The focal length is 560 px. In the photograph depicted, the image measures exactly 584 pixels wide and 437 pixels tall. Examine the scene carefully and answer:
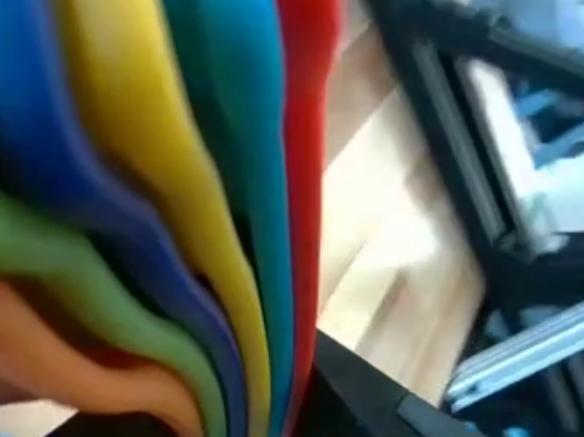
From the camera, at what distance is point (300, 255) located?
0.256 feet

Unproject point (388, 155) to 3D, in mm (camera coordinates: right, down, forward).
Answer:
(60, -40, 384)

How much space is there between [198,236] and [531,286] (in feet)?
1.424

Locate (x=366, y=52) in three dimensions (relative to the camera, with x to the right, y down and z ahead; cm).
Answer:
(4.5, -10.7, 38.1)

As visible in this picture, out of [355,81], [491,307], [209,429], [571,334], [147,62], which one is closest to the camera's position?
[147,62]

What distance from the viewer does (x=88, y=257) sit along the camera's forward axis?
2.55 inches

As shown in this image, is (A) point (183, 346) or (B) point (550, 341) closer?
(A) point (183, 346)

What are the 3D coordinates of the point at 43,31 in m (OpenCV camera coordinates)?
(-0.024, -0.019, 0.052)

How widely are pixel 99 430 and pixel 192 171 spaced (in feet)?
0.105

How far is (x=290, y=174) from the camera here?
0.235ft

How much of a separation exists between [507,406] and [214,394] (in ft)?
1.695

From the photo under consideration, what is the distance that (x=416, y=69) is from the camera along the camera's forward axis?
40.5 cm

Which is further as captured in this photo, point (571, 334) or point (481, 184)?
point (481, 184)

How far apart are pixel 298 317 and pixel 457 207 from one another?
386 millimetres

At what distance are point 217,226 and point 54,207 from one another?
0.020m

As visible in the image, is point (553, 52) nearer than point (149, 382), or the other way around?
point (149, 382)

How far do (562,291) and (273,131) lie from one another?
0.431m

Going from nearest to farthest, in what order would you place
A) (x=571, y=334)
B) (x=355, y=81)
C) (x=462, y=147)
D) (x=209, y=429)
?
(x=209, y=429), (x=355, y=81), (x=571, y=334), (x=462, y=147)

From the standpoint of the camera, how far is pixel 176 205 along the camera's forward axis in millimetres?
66

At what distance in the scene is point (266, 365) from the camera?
3.25 inches

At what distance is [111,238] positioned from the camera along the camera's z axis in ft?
0.212

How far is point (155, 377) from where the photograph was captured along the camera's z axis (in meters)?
0.072

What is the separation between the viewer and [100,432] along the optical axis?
60 mm
